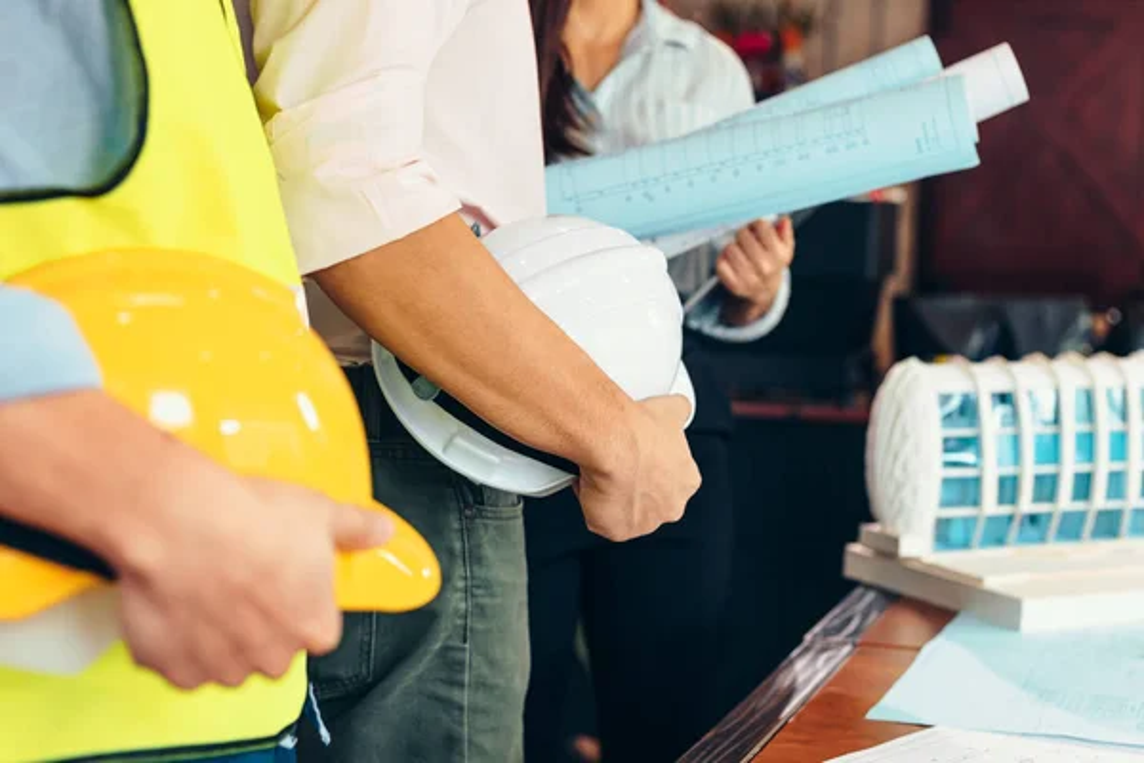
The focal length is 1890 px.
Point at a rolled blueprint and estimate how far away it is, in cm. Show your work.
Position in the image: (799, 149)
Endpoints: (551, 210), (1024, 84)
Apparent size = √((1024 - 551)² + (210 - 84)²) = 489 px
Actual size ≈ 41.7 cm
Distance from the camera = focal length · actual size / apparent size = 1890 · 41.7 / 489 = 161.2 cm
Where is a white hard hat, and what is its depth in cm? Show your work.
Position in the image: (576, 302)
Endpoints: (435, 454), (660, 252)
Apparent size = √((660 - 435)² + (454 - 252)²) = 302 px
Actual size ≈ 22.6 cm
Distance from the camera = focal length · actual size / apparent size = 1890 · 22.6 / 302 = 141.4 cm
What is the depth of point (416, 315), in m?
1.29
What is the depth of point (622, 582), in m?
2.01
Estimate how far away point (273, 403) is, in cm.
103.2
